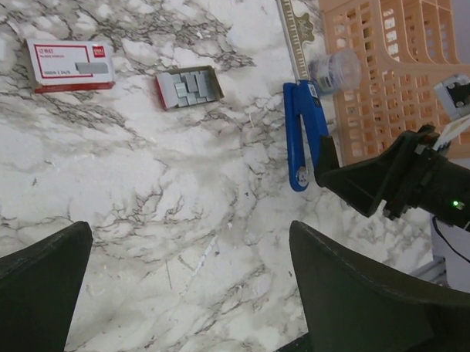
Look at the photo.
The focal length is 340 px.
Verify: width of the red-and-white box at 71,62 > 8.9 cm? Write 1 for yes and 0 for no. 0
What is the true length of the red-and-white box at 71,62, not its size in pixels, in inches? roughly 2.6 in
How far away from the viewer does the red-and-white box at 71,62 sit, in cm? roughly 27.8 cm
